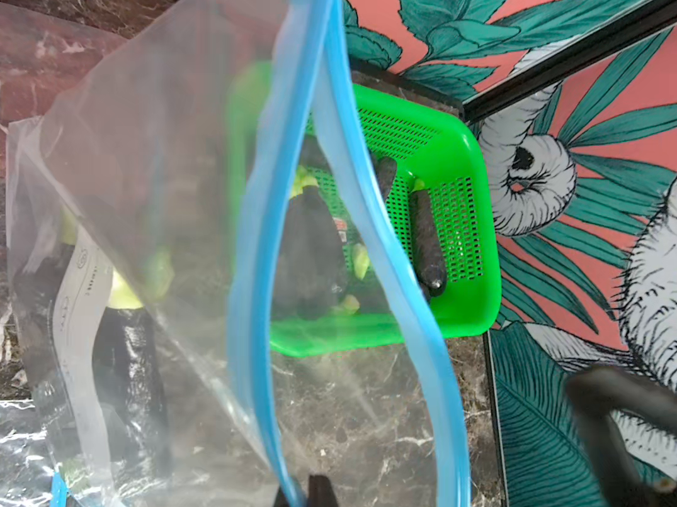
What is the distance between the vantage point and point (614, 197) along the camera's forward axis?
0.657m

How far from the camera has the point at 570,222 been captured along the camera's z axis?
704 mm

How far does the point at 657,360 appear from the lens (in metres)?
0.596

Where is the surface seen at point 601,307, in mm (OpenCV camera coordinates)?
(383, 74, 655)

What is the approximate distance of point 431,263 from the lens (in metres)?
0.590

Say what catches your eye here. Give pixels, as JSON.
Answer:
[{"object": "zipper", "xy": [269, 219]}]

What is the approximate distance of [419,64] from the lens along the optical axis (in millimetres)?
711

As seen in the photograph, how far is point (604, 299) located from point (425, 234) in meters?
0.285

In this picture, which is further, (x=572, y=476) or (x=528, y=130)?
(x=528, y=130)

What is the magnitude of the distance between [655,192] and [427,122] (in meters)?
0.332

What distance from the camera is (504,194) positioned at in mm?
800

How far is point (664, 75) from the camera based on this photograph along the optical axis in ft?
2.041

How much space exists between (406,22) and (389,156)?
0.178 metres

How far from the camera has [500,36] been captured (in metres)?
0.670

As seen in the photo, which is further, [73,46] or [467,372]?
[467,372]

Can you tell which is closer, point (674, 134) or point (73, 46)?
point (73, 46)

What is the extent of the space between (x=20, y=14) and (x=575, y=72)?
75.4 cm

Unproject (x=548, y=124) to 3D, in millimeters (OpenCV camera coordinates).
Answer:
(350, -204, 746)
